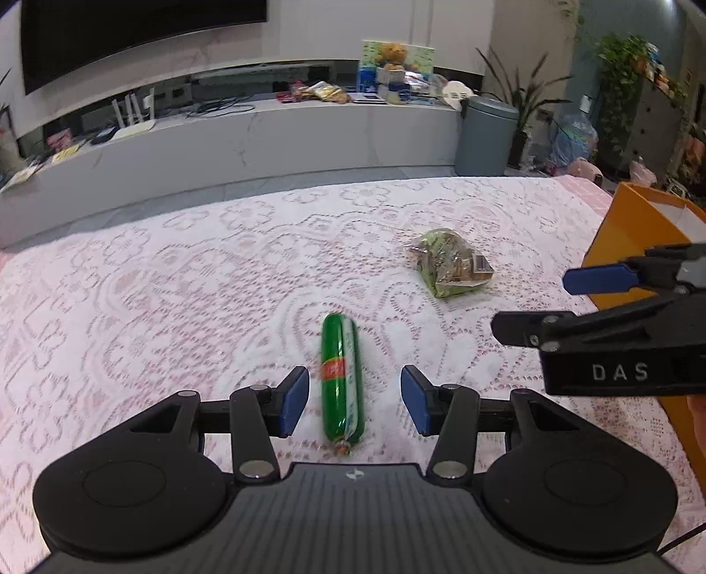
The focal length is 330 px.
Estimate the distance from the camera to the green sausage stick. Answer: 6.7 in
Give your best guess for how wide the green sausage stick is. Answer: 0.8 in
